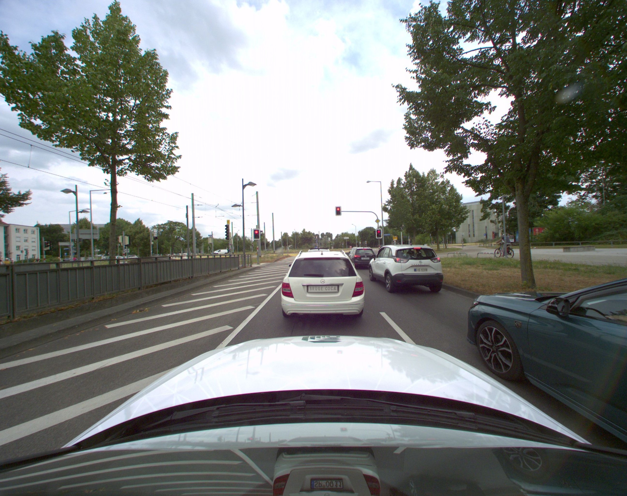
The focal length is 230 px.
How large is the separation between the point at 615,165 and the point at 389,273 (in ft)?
19.7

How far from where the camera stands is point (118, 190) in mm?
6768

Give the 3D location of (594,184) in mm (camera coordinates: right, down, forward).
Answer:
(58594, -12861, 49616)

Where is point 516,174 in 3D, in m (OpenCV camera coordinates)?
(5.56, -2.00, 6.58)

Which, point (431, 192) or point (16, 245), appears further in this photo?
point (16, 245)

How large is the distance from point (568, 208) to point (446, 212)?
19.0 m

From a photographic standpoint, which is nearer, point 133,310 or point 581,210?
point 133,310

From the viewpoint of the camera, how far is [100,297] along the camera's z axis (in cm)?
592

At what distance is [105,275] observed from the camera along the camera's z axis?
5.84 meters

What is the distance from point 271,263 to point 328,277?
18563mm

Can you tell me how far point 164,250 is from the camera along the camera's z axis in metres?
79.2

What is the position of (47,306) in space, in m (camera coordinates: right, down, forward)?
(-5.24, 1.14, 4.55)

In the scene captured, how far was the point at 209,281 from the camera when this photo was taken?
10.0 metres

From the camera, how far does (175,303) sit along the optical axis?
21.7 ft

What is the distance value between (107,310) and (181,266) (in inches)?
144

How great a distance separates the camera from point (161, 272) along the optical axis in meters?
7.93

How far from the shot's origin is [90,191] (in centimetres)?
2936

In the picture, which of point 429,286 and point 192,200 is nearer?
point 429,286

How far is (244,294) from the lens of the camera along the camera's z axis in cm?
783

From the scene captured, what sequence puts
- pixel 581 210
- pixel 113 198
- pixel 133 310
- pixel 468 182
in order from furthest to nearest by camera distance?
pixel 581 210
pixel 468 182
pixel 113 198
pixel 133 310

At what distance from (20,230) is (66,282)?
11274 centimetres

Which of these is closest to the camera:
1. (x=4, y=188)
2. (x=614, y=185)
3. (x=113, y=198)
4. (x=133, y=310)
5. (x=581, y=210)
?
(x=133, y=310)

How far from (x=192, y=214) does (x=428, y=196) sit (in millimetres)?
30613
